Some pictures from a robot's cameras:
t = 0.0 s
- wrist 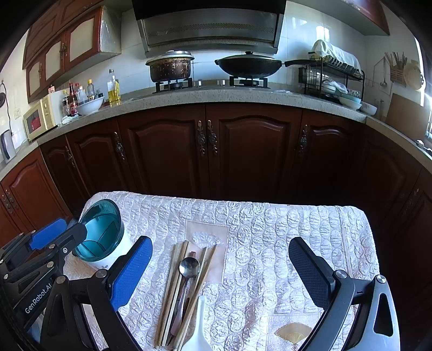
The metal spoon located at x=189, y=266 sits 0.295 metres from the camera.
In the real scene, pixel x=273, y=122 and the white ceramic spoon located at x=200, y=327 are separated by 0.701 metres, point to point.
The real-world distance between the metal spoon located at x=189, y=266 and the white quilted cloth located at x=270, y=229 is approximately 0.191 metres.
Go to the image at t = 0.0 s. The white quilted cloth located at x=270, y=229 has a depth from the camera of 0.353 metres.
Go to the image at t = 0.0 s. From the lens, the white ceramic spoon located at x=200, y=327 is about 0.218 metres away.
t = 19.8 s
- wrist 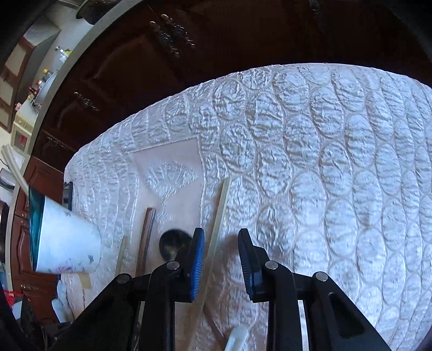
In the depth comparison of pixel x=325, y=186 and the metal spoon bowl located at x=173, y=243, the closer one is pixel x=325, y=186.
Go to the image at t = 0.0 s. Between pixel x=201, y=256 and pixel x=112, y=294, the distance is 0.296 metres.
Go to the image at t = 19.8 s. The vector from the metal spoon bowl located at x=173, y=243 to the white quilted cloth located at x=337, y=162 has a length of 0.158 metres.
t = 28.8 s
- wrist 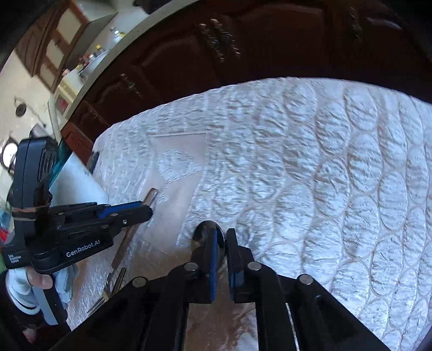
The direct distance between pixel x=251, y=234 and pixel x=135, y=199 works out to 0.164 metres.
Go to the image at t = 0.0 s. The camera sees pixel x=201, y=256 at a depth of 0.338 metres.
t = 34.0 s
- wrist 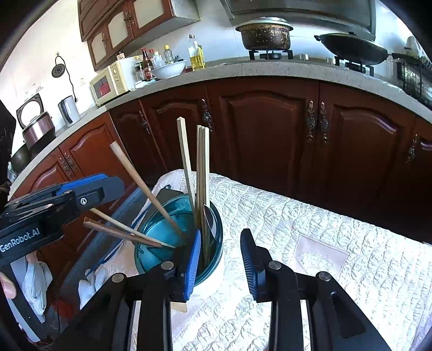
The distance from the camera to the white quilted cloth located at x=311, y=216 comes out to 0.256 metres.
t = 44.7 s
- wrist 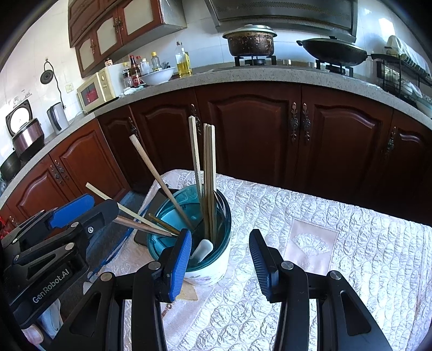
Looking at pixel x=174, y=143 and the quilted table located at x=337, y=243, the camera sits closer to the quilted table located at x=337, y=243.
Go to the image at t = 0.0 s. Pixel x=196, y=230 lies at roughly 0.375 metres from the camera.
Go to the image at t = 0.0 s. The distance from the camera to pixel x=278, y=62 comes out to 0.588 metres.
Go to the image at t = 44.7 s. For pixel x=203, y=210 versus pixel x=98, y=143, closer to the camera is pixel x=203, y=210.
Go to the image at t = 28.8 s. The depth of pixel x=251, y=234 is 0.122 metres.
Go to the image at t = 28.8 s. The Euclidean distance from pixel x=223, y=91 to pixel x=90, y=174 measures 0.264 metres.
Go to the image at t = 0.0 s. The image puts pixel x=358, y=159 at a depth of 0.620 metres.
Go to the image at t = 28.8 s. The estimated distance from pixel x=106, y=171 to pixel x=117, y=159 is 0.049 metres.
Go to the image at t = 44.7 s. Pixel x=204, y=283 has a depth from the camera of 0.240 metres.
